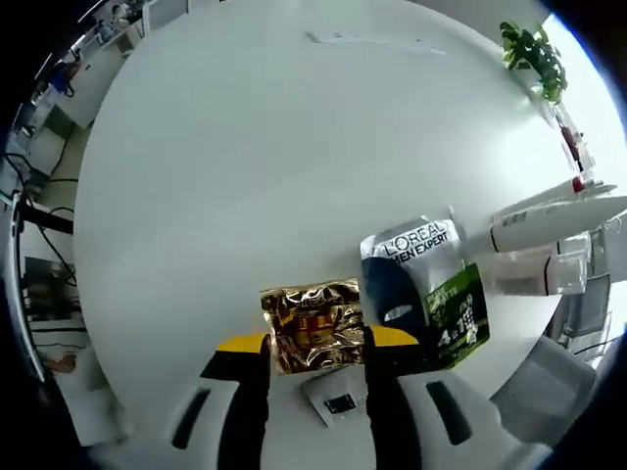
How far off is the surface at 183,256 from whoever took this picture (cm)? Approx. 15.0 cm
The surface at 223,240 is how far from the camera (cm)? Approx. 15.4 cm
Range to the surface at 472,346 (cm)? Approx. 14.6 cm
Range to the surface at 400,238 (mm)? Approx. 162 mm
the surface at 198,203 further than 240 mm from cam No
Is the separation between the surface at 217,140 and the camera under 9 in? Yes
